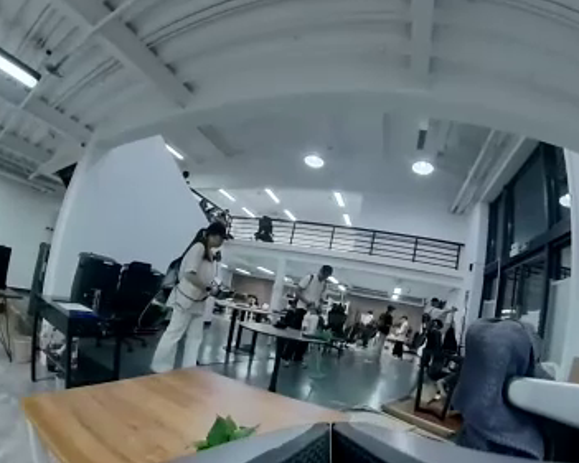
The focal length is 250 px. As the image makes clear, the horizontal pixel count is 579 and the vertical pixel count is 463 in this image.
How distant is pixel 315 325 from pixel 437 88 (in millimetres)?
2063

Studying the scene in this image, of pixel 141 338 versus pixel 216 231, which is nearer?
pixel 216 231

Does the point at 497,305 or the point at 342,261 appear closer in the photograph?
the point at 497,305

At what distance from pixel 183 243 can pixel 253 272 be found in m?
3.307

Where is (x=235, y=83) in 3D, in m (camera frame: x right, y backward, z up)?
(-0.453, -2.013, 1.212)

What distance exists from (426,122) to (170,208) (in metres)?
5.021

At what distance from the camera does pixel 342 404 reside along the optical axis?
2.227 meters

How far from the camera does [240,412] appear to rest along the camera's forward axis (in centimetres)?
87.4

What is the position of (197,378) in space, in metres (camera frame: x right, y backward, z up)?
(-0.539, -1.194, -0.773)

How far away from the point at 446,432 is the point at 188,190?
19.152ft

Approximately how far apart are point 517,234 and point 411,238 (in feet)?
9.519

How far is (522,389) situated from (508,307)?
5.214m

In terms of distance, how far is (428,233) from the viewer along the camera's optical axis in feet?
21.048

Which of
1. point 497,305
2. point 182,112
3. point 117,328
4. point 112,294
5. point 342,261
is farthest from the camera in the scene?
point 342,261

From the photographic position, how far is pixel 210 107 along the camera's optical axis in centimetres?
209.3

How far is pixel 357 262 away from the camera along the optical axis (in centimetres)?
669.3

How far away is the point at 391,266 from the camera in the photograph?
20.775 ft

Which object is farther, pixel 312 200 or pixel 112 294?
pixel 312 200

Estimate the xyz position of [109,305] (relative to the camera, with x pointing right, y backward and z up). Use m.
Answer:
(-2.439, -2.959, -0.842)

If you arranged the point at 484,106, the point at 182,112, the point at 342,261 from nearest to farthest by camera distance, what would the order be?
the point at 484,106, the point at 182,112, the point at 342,261

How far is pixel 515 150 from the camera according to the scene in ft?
11.761

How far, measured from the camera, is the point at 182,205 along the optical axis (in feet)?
16.739

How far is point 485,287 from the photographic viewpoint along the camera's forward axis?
4.624 m
